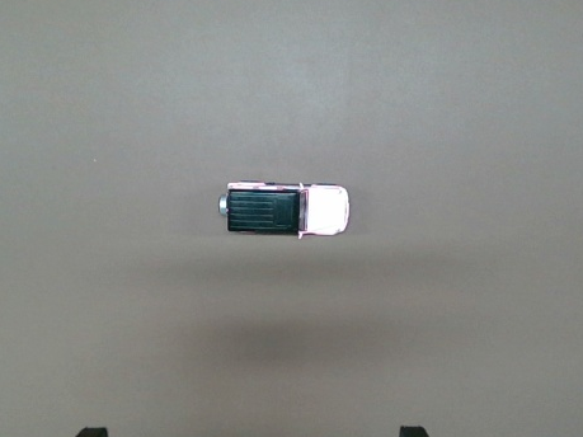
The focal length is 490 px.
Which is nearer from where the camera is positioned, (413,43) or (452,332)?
(413,43)

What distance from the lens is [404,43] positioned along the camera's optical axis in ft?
1.642

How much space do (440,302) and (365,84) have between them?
0.813ft

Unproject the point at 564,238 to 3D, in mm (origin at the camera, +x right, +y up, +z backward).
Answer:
(291, -21, -525)

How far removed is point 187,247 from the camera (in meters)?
0.543

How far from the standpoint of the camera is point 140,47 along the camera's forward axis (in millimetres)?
508

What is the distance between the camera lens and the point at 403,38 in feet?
1.639

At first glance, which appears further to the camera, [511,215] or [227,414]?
[227,414]

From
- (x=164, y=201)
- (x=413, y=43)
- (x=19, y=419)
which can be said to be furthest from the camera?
(x=19, y=419)

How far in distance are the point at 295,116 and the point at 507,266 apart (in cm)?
27.9

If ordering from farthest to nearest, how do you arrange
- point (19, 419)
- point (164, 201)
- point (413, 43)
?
point (19, 419)
point (164, 201)
point (413, 43)

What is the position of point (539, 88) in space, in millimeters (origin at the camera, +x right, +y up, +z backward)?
(248, 130, -503)

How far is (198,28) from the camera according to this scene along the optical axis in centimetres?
50.4

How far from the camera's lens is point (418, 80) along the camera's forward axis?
0.505m

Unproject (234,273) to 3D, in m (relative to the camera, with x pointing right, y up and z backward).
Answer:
(-0.064, -0.062, -0.547)

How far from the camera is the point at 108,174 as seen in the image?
53.0 centimetres

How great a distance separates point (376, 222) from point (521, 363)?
0.232 metres

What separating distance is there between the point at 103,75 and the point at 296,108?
0.663 feet

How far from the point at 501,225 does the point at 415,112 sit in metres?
0.151

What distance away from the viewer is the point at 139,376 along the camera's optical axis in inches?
22.07

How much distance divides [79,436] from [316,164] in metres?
0.402

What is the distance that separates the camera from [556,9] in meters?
0.492
